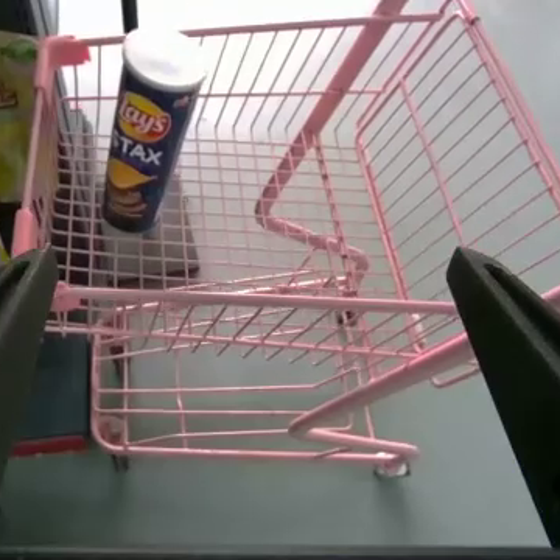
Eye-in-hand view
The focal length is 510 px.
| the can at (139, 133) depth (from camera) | 432 mm |
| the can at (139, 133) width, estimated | 63 mm |
